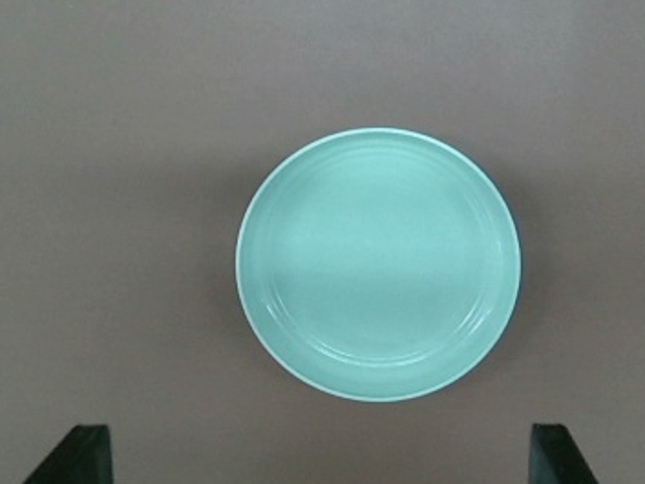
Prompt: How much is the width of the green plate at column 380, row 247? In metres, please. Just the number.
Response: 0.196

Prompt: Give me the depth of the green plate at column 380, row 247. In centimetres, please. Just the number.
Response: 51.0

